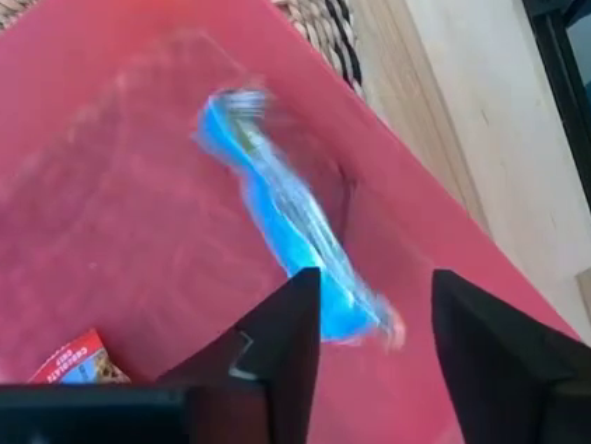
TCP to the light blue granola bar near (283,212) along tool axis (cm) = 6.8
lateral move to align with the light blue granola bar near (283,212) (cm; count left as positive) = 3.1
